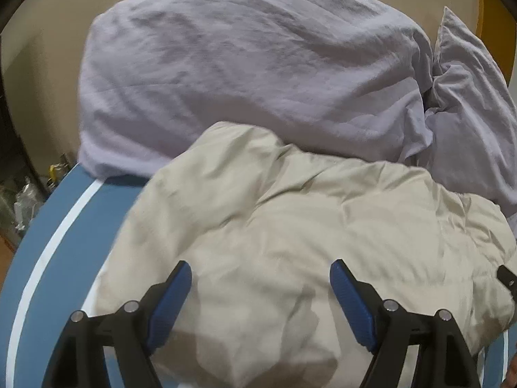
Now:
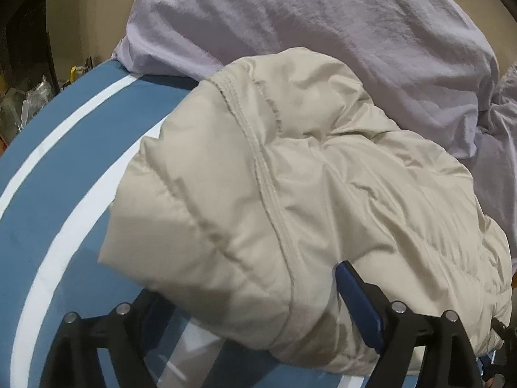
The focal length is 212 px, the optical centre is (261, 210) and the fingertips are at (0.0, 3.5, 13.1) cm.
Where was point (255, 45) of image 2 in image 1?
[182, 132]
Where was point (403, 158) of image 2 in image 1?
[338, 195]
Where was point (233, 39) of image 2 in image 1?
[164, 132]
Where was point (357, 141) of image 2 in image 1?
[282, 202]
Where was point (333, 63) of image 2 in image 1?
[242, 134]
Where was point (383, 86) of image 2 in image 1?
[304, 126]
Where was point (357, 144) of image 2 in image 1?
[281, 207]
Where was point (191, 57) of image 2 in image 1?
[137, 156]
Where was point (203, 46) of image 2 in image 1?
[144, 143]
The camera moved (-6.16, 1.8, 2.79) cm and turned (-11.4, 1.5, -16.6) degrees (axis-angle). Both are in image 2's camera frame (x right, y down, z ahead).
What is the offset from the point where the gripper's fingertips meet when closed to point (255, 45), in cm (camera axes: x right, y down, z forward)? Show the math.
In image 1: (182, 132)
Lens distortion: too large to triangulate
Estimated depth ~ 18.6 cm
Right of the camera ~ -0.6 cm
Down from the camera ~ -18.8 cm
From the fingertips = (right, down, depth) - fingertips = (-0.6, -18.8, 18.6) - (0.0, 3.5, 13.1) = (-0.6, -22.3, 5.5) cm
Between the fingers? no
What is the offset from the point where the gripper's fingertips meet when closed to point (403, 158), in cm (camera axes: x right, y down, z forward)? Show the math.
In image 1: (338, 195)
Lens distortion: too large to triangulate
Estimated depth ~ 16.0 cm
Right of the camera ~ 13.3 cm
Down from the camera ~ -4.9 cm
From the fingertips = (right, down, depth) - fingertips = (13.3, -4.9, 16.0) - (0.0, 3.5, 13.1) = (13.3, -8.4, 2.9) cm
Between the fingers? no
